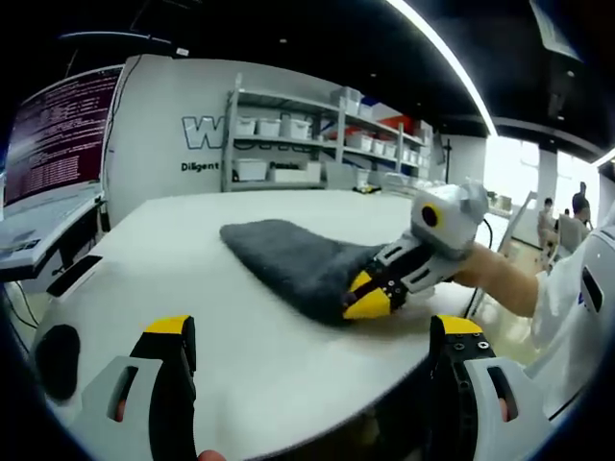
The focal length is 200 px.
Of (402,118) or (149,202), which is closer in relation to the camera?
(149,202)

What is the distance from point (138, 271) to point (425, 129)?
5977mm

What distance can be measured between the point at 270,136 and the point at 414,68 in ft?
9.232

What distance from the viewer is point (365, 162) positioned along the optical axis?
151.75 inches

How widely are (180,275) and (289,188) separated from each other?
262.6 cm

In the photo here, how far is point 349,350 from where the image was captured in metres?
0.172

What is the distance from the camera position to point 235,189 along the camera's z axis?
243.0cm

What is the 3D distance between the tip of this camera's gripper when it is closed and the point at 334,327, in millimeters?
99

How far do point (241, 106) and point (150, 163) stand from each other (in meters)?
1.480

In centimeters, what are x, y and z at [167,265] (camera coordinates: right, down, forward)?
(-24.9, 6.1, 28.5)

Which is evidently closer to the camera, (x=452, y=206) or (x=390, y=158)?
(x=452, y=206)

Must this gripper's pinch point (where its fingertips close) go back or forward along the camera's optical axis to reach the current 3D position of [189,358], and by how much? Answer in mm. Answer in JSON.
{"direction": "back", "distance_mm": 52}

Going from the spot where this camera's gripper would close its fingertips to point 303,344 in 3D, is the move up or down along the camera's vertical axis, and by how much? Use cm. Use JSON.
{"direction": "down", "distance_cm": 6.2}

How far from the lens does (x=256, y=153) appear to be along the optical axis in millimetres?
2748

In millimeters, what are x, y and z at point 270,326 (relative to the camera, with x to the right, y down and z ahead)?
(-44, 103, 199)

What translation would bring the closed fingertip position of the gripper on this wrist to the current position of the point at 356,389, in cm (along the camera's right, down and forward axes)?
(3.9, 8.0, 0.2)

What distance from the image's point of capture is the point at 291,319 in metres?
0.212

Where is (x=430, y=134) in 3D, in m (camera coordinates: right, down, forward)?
(3.264, -2.628, 4.520)

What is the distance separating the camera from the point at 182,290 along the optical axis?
0.759 ft

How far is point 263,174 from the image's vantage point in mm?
2551

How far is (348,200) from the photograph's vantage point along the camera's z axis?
108.8cm

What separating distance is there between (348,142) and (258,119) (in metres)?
1.669

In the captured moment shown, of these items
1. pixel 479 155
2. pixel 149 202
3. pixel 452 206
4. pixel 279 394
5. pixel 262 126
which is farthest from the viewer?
pixel 479 155

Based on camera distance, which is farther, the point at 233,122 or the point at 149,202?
the point at 233,122

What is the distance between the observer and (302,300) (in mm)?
220

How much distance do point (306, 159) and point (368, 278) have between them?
127.90 inches

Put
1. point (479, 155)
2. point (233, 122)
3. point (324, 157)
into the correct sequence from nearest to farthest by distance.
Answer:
1. point (233, 122)
2. point (324, 157)
3. point (479, 155)
